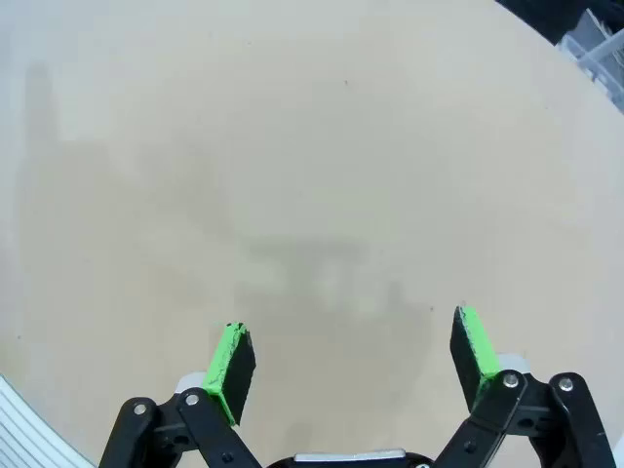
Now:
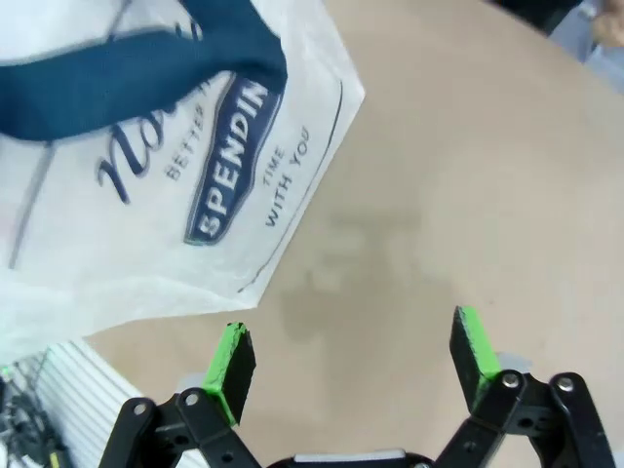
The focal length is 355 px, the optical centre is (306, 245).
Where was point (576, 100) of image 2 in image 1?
[559, 83]
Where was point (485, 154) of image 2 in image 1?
[458, 120]
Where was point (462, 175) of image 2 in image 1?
[432, 138]
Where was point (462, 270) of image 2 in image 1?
[428, 250]
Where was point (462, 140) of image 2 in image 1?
[433, 102]
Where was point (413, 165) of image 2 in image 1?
[374, 121]
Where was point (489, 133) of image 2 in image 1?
[465, 98]
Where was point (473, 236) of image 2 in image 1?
[442, 210]
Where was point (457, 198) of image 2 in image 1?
[425, 164]
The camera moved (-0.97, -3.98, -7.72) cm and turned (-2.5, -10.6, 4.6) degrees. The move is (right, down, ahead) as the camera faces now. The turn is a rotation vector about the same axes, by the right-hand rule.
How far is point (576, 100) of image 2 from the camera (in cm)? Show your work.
Same point in image 1: (559, 83)
Lens distortion: too large to triangulate
Estimated depth ≈ 29.6 cm
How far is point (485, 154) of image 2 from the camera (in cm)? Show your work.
Same point in image 1: (458, 120)
Lens distortion: too large to triangulate
Estimated depth ≈ 31.7 cm
